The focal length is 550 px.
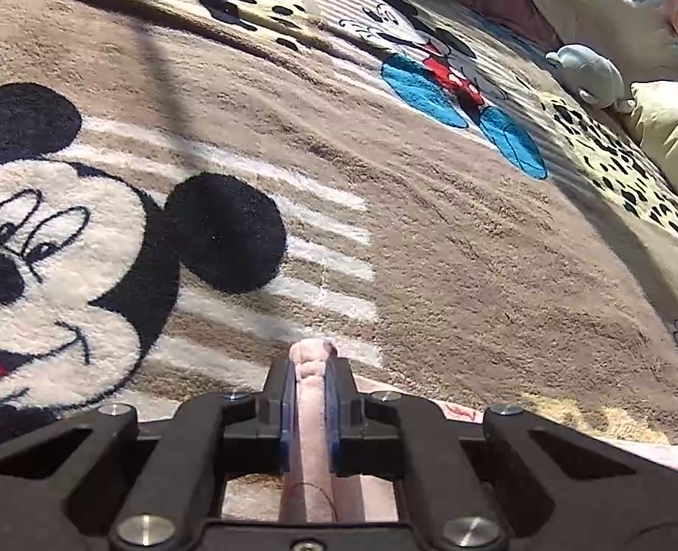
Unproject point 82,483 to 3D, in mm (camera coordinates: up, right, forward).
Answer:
(-30, -36, 68)

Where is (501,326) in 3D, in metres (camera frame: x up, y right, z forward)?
(-0.027, 0.084, 0.275)

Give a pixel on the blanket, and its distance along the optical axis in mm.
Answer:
(381, 226), 279 mm

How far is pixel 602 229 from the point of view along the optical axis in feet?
1.49

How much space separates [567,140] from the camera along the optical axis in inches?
23.12

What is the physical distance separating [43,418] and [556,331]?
267 mm

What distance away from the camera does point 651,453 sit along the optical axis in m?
0.27

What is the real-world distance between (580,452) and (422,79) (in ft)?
1.44

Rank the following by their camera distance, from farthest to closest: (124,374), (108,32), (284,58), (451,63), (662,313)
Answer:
(451,63) > (662,313) > (284,58) > (108,32) > (124,374)

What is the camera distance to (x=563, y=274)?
0.35 metres

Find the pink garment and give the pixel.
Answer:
[311,365]

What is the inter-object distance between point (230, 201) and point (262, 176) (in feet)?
0.10

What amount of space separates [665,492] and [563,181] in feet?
1.56

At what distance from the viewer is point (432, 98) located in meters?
0.46

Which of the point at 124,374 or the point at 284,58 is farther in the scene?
the point at 284,58

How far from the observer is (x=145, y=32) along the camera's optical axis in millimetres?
302

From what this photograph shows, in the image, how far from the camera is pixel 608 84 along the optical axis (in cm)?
81.9

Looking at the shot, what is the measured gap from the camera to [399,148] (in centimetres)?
35.1

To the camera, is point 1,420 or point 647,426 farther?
point 647,426
